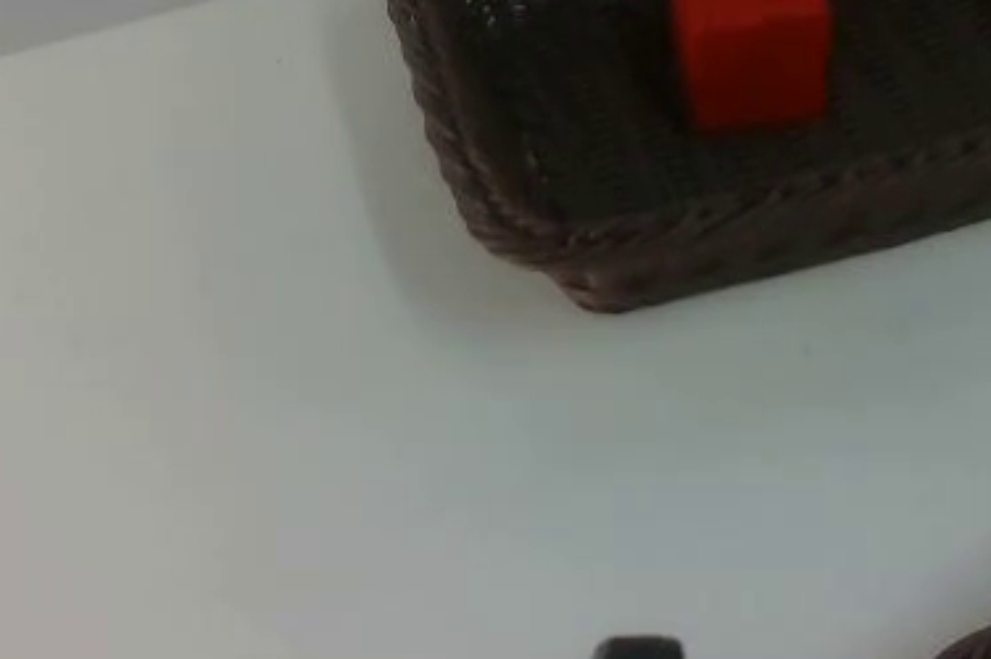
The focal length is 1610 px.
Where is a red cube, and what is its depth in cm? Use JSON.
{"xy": [752, 11], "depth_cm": 56.3}
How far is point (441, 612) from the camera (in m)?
0.50
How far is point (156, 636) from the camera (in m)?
0.50
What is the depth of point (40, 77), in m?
0.64
